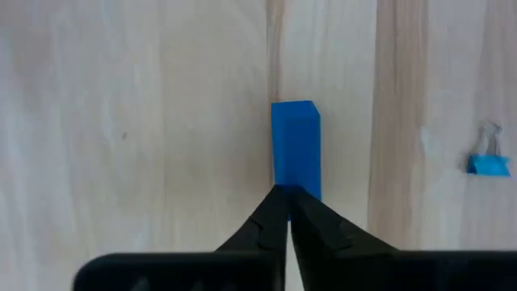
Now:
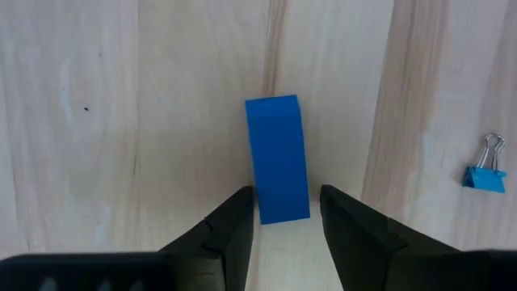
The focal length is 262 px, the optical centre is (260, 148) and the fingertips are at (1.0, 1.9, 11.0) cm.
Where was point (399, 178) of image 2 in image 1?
[403, 170]
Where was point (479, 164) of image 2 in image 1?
[480, 152]
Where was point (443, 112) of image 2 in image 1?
[437, 108]
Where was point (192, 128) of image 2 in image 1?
[211, 140]
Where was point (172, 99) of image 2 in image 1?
[191, 118]
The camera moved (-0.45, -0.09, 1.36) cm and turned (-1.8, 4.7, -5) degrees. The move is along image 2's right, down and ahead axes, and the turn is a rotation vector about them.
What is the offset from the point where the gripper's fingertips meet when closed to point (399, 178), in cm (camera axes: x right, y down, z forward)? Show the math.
In image 1: (403, 170)
Lens distortion: small
With the camera's turn undone = (403, 170) rotated by (1.8, -4.7, 5) degrees = (374, 172)
Parallax in x = 374 - 399 = -25 px
Pixels from centre = 374 - 260 = 114 px
Depth = (focal length * move right - pixels from centre * move ahead) / parallax = (262 * (-0.45) - 114 * 1.36) / (-25) = (-117.9 - 155.04) / (-25) = -272.94 / (-25) = 10.9 cm
Right of the camera = (x - centre x) * depth / focal length = (399 - 260) * 10.9 / 262 = 5.8 cm
Down from the camera = (y - centre y) * depth / focal length = (178 - 148) * 10.9 / 262 = 1.2 cm
Offset = (right, down, depth) - fingertips = (5.8, 1.2, 10.9) - (1.0, 1.9, 11.0) = (4.8, -0.7, -0.1) cm
Between the fingers? maybe
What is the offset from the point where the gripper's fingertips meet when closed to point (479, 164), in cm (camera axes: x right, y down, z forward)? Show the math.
In image 1: (480, 152)
Lens distortion: small
With the camera's turn undone = (480, 152) rotated by (1.8, -4.7, 5) degrees = (445, 161)
Parallax in x = 445 - 479 = -34 px
Pixels from centre = 445 - 260 = 185 px
Depth = (focal length * move right - pixels from centre * move ahead) / parallax = (262 * (-0.45) - 185 * 1.36) / (-34) = (-117.9 - 251.6) / (-34) = -369.5 / (-34) = 10.9 cm
Right of the camera = (x - centre x) * depth / focal length = (479 - 260) * 10.9 / 262 = 9.1 cm
Down from the camera = (y - centre y) * depth / focal length = (164 - 148) * 10.9 / 262 = 0.7 cm
Offset = (right, down, depth) - fingertips = (9.1, 0.7, 10.9) - (1.0, 1.9, 11.0) = (8.1, -1.2, -0.1) cm
Between the fingers? no
